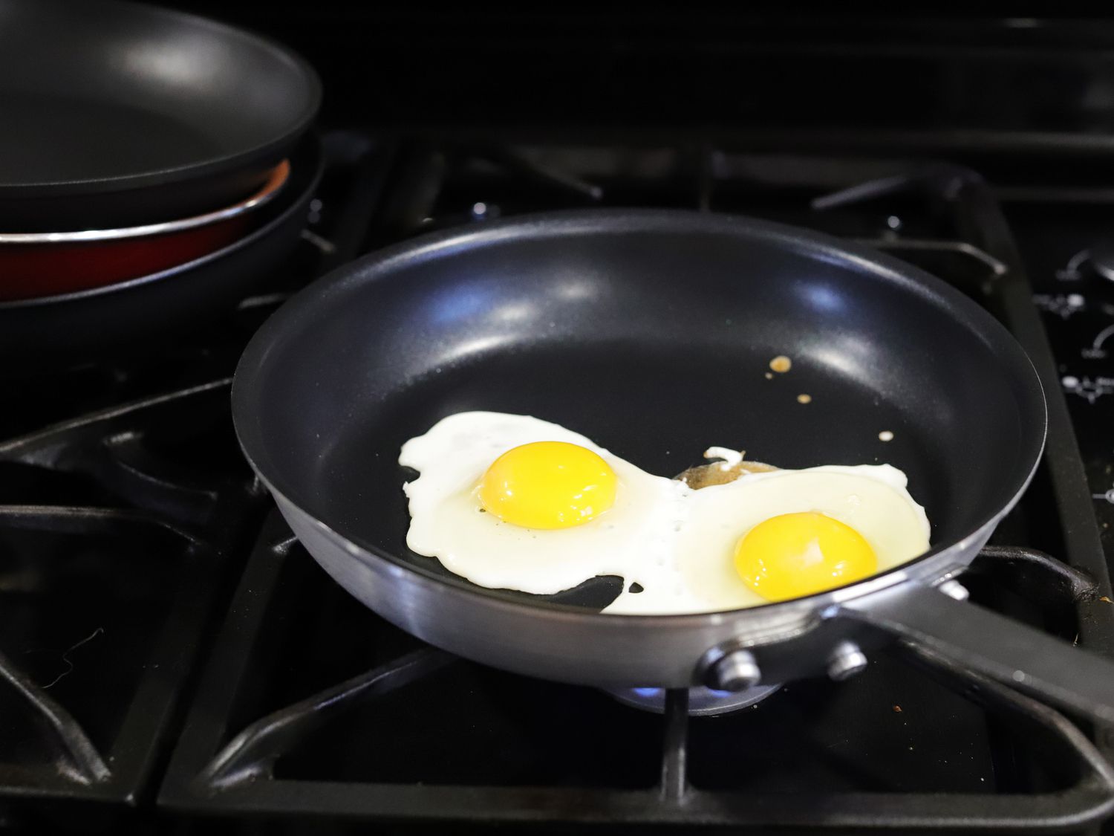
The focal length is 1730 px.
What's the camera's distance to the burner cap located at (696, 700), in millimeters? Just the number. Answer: 494
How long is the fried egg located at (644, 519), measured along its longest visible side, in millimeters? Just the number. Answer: 161
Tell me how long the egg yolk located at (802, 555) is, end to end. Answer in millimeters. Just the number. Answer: 40
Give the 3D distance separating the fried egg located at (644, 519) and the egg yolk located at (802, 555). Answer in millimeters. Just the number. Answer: 60
